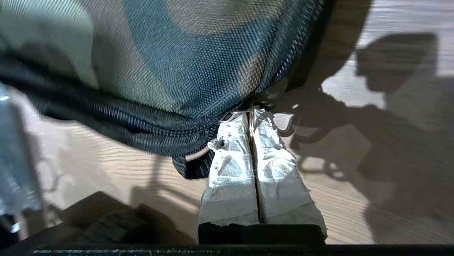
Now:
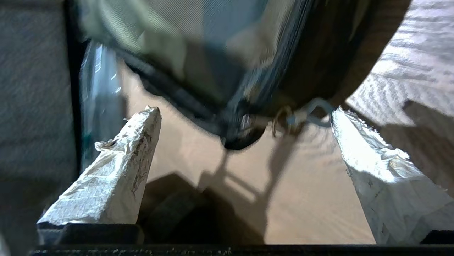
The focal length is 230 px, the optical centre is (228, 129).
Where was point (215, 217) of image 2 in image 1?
[154, 237]
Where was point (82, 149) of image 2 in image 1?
out of view
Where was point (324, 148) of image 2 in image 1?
hidden
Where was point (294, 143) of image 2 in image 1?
hidden
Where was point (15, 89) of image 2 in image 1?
out of view
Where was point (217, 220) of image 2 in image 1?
[158, 240]
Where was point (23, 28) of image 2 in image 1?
out of view
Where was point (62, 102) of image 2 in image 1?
out of view
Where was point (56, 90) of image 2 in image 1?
out of view
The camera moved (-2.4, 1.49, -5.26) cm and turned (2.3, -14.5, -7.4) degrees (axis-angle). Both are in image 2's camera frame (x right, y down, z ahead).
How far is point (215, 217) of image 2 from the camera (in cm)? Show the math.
Same point in image 1: (154, 237)
Lens distortion: small
Without the rotation = (154, 237) rotated by (-2.3, 14.5, 7.4) degrees = (201, 236)
Disparity in y = 236 - 217 = 19 px
Pixels from centre = 236 - 129 = 107 px
Depth = (focal length * move down - pixels from centre * move ahead) / disparity = (230 * 1.49 - 107 * (-5.26)) / 19 = (342.7 - (-562.82)) / 19 = 905.52 / 19 = 47.7 cm
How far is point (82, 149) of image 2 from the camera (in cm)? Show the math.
Same point in image 1: out of view, so can't triangulate
Depth ~ 70.9 cm
